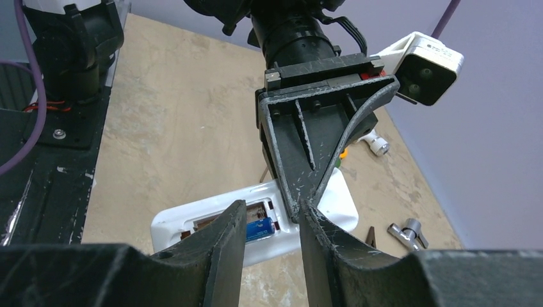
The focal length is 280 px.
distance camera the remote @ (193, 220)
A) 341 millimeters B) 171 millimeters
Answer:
B
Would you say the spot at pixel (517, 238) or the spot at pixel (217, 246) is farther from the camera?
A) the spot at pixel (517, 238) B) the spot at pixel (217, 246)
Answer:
A
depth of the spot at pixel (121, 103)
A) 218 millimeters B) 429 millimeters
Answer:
B
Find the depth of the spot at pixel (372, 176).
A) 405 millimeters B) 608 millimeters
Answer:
B
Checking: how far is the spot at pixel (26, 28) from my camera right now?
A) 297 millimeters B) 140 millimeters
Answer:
A
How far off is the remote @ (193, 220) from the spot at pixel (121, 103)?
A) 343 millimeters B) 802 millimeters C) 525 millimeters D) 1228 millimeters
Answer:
A
